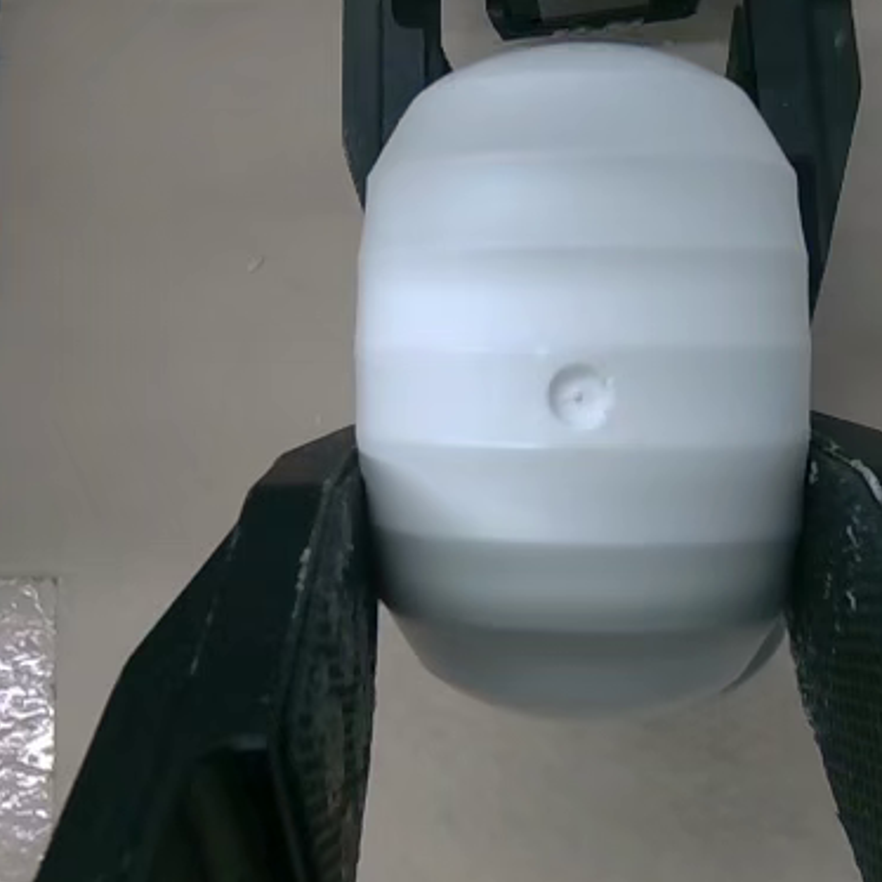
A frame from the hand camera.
Actual length of the domed lid at x=569, y=380, please.
a: 4cm
b: 3cm
c: 6cm
c

camera to the domed lid at x=569, y=380 distance pls
a: 12cm
b: 8cm
b

What's the domed lid at x=569, y=380's width?
a: 4cm
b: 9cm
c: 20cm
a

